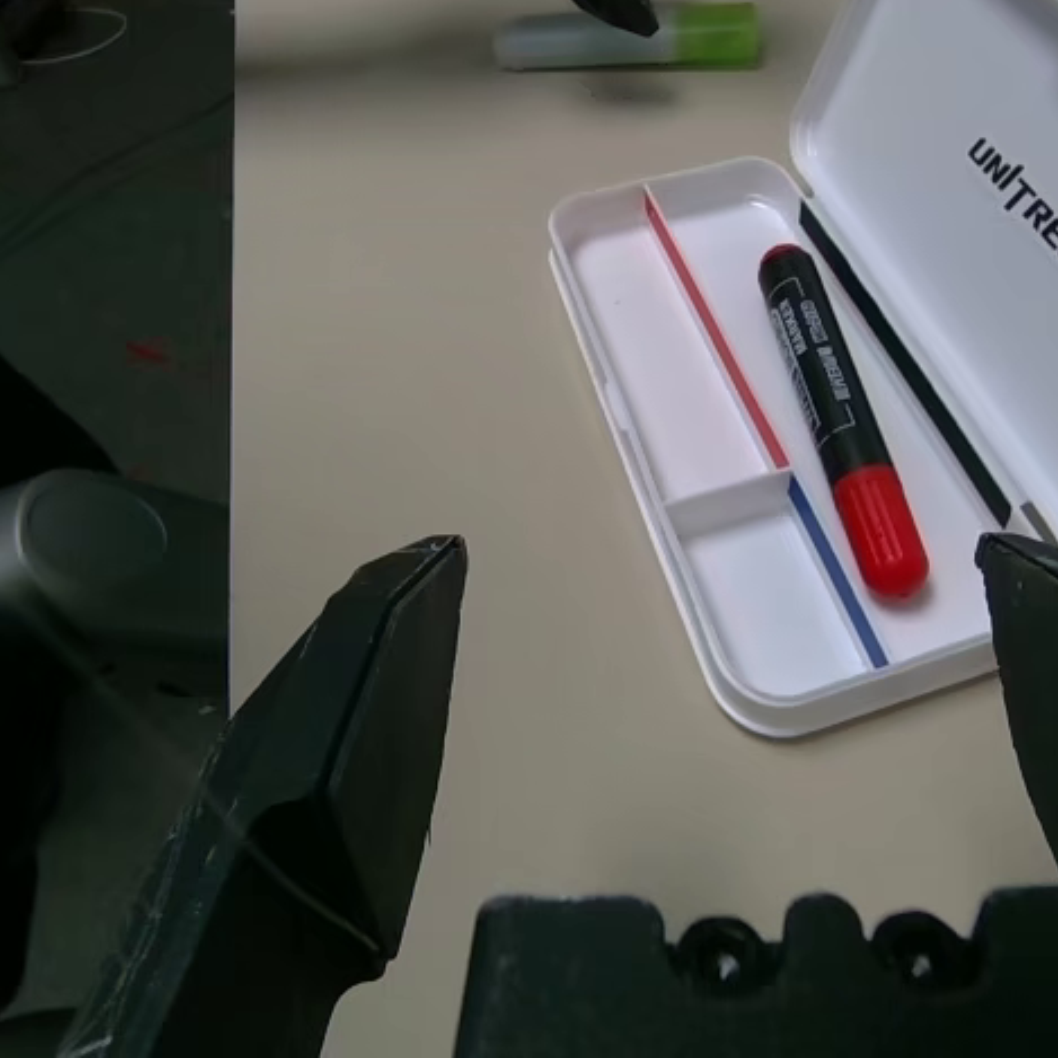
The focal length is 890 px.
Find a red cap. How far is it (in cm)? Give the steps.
Position in the image: (871, 499)
Edges: (858, 469), (904, 594)
Size in pixels = √((904 − 858)² + (594 − 469)²) = 133 px
True size ≈ 3.4 cm
Distance from the camera = focal length × true size / size in pixels = 890 × 3.4 / 133 = 22.8 cm
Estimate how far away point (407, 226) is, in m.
0.319
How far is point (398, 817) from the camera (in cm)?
9.1
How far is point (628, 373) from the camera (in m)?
0.265
